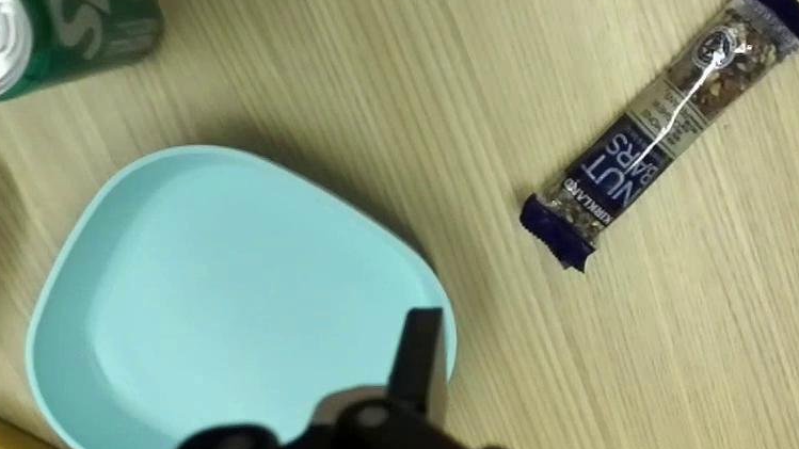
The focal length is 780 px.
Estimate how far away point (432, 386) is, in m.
0.13
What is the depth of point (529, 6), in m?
0.36
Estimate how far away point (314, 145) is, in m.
0.37
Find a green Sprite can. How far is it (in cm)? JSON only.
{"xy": [76, 16], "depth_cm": 27.7}
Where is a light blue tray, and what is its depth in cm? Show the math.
Pixel: (213, 288)
Edge pixels: (26, 365), (399, 240)
Size in the image = sqrt((399 - 26)^2 + (365 - 240)^2) = 393 px
True size: about 18.7 cm
Distance = focal length * true size / size in the image = 780 * 18.7 / 393 = 37.1 cm
